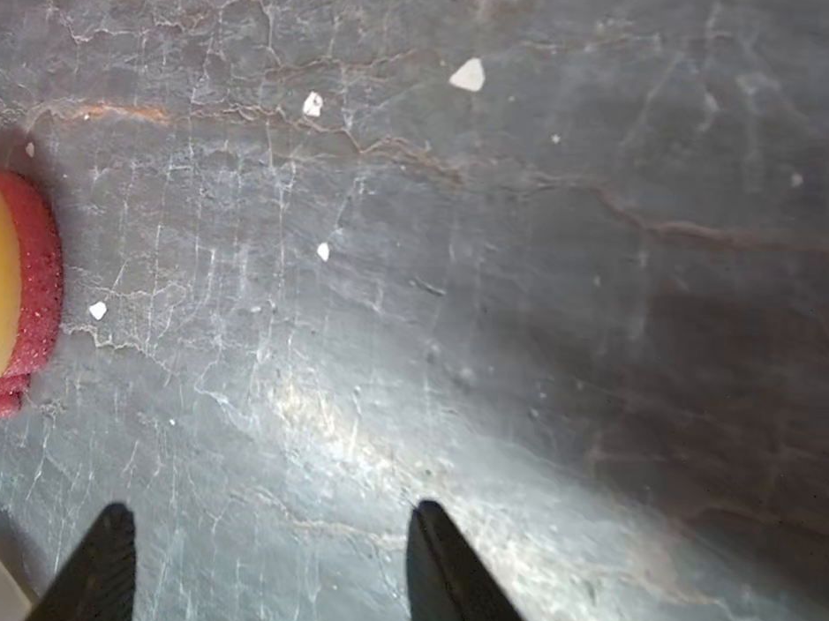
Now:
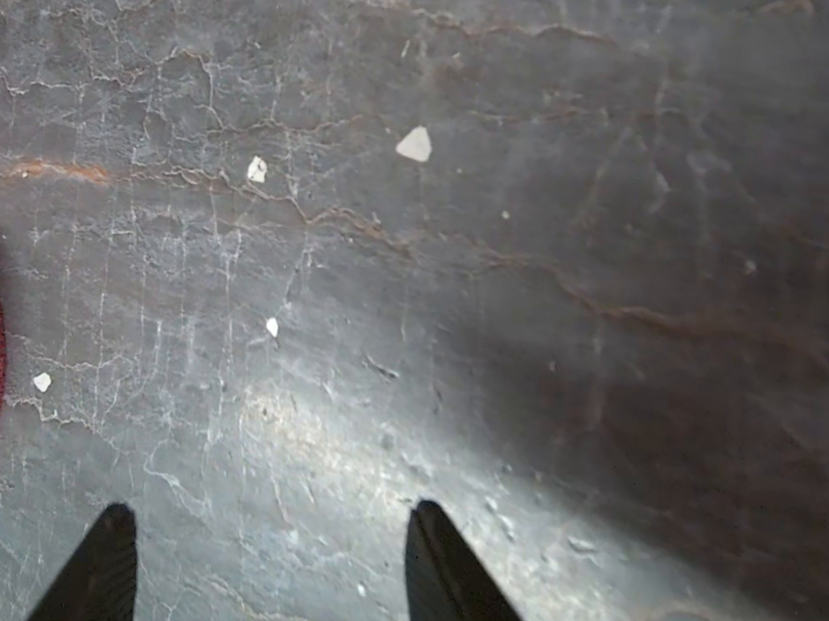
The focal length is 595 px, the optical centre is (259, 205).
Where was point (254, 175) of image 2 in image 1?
[310, 109]
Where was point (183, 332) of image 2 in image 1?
[236, 260]
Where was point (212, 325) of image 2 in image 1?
[264, 252]
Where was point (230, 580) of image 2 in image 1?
[275, 491]
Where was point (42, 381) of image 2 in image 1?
[98, 309]
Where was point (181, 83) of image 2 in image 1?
[241, 25]
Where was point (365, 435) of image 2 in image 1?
[411, 350]
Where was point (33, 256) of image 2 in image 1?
[93, 192]
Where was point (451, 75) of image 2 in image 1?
[506, 8]
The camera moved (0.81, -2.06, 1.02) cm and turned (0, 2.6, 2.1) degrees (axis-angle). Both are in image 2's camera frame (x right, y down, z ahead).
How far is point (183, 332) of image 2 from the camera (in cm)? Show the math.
In image 1: (236, 260)
Lens distortion: small
With the camera's turn undone = (236, 260) rotated by (0, -2.6, -2.1) degrees = (211, 261)
Parallax in y = 261 - 332 = -71 px
Pixels from centre = 261 - 205 = 56 px
Depth = (focal length × move down - pixels from centre × move ahead) / parallax = (595 × (-2.06) - 56 × 1.02) / (-71) = (-1225.7 - 57.12) / (-71) = -1282.82 / (-71) = 18.1 cm
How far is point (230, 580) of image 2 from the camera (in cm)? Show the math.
In image 1: (275, 491)
Lens distortion: small, but non-square pixels can throw off triangulation
Depth by eye ≈ 17.7 cm
